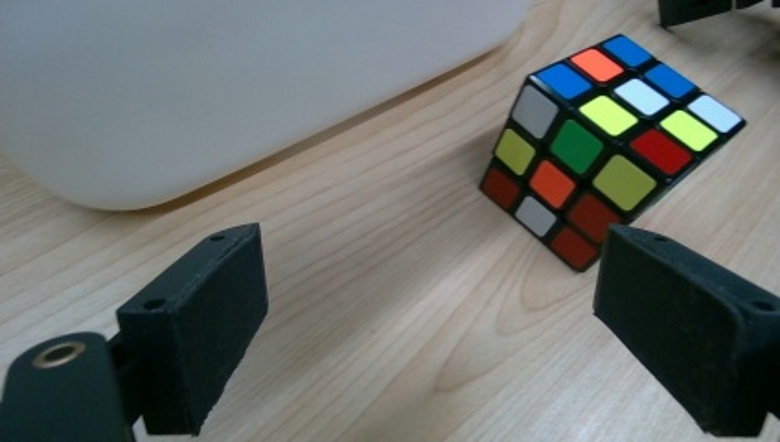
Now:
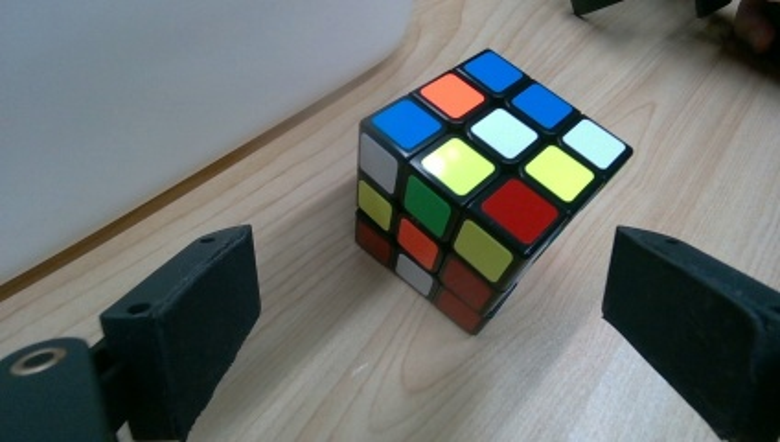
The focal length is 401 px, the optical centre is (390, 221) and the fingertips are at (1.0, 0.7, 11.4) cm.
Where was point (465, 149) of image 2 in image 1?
[611, 104]
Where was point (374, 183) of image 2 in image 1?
[522, 130]
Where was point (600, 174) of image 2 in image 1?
[721, 135]
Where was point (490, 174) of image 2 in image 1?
[634, 124]
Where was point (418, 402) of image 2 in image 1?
[535, 317]
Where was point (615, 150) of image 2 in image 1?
[732, 120]
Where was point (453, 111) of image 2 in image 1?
[599, 76]
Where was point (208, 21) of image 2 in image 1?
out of view
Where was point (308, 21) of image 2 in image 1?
out of view
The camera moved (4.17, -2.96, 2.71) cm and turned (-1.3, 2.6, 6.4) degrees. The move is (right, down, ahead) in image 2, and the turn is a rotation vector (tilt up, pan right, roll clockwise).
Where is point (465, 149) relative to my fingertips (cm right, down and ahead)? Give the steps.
Same point in image 1: (611, 104)
Lens distortion: small
Corrected for the turn = (611, 104) rotated by (1.3, -2.6, -6.4) degrees = (575, 74)
Parallax in x = 575 - 465 = 110 px
Pixels from centre = 575 - 390 = 185 px
Depth = (focal length * move right - pixels from centre * move ahead) / parallax = (401 * 4.17 - 185 * 2.71) / 110 = (1672.17 - 501.35) / 110 = 1170.82 / 110 = 10.6 cm
Right of the camera = (x - centre x) * depth / focal length = (465 - 390) * 10.6 / 401 = 2.0 cm
Down from the camera = (y - centre y) * depth / focal length = (149 - 221) * 10.6 / 401 = -1.9 cm
From the fingertips = (right, down, depth) - fingertips = (2.0, -1.9, 10.6) - (1.0, 0.7, 11.4) = (1.0, -2.6, -0.8) cm
Between the fingers? no
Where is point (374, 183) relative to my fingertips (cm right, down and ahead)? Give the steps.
Same point in image 1: (522, 130)
Lens distortion: small
Corrected for the turn = (522, 130) rotated by (1.3, -2.6, -6.4) degrees = (492, 109)
Parallax in x = 492 - 374 = 118 px
Pixels from centre = 492 - 390 = 102 px
Depth = (focal length * move right - pixels from centre * move ahead) / parallax = (401 * 4.17 - 102 * 2.71) / 118 = (1672.17 - 276.42) / 118 = 1395.75 / 118 = 11.8 cm
Right of the camera = (x - centre x) * depth / focal length = (374 - 390) * 11.8 / 401 = -0.5 cm
Down from the camera = (y - centre y) * depth / focal length = (183 - 221) * 11.8 / 401 = -1.1 cm
From the fingertips = (right, down, depth) - fingertips = (-0.5, -1.1, 11.8) - (1.0, 0.7, 11.4) = (-1.5, -1.8, 0.4) cm
Between the fingers? maybe
